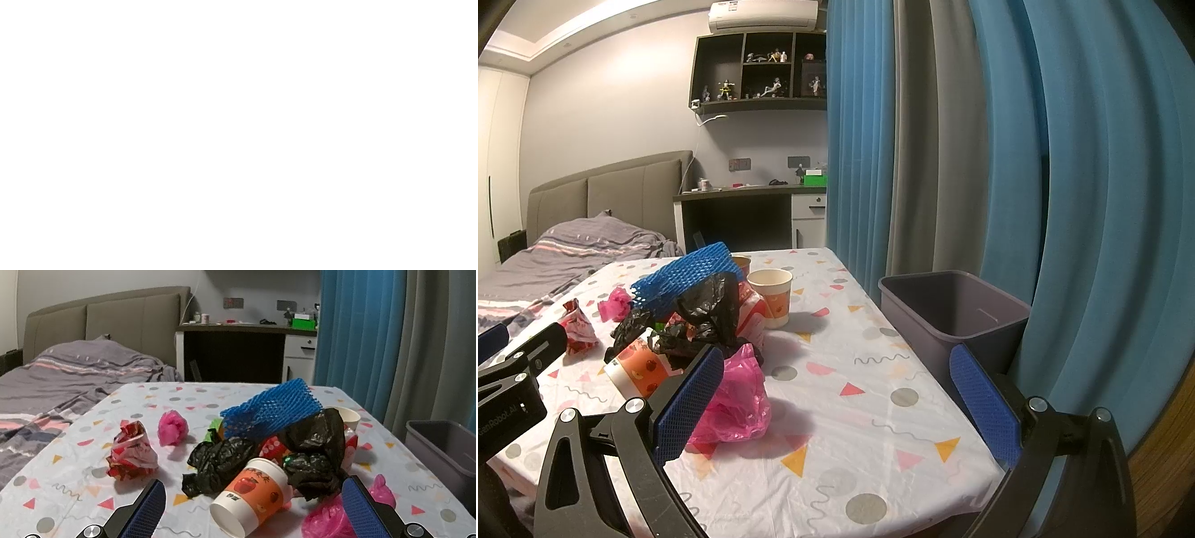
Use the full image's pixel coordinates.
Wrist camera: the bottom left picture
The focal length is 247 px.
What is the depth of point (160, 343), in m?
1.681
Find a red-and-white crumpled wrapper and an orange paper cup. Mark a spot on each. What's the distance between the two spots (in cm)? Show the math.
Red-and-white crumpled wrapper: pixel (132, 452), depth ~ 31.8 cm
Orange paper cup: pixel (251, 503), depth ~ 24.8 cm
Offset across the image ~ 17.6 cm
Depth offset = 31.8 - 24.8 = 7.0 cm
Total distance = sqrt(offset across the image**2 + depth offset**2) = sqrt(17.6**2 + 7.0**2) = 18.9 cm
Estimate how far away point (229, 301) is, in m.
1.898
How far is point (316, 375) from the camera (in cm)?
150.2
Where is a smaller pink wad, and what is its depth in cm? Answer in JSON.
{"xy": [173, 428], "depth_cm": 41.0}
